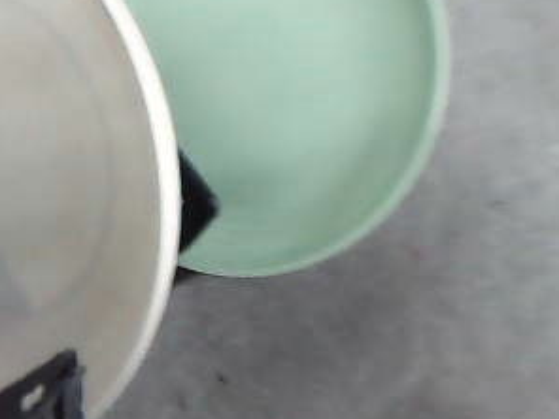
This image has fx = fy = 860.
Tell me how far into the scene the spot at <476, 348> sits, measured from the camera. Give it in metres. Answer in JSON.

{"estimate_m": 0.517}

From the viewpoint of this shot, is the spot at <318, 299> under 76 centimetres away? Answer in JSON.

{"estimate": true}

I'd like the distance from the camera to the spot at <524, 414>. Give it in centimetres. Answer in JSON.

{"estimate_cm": 50.7}

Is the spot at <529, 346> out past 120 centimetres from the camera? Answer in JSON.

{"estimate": false}

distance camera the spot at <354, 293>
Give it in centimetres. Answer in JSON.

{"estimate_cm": 49.8}

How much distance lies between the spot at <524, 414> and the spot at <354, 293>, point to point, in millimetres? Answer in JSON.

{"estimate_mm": 126}

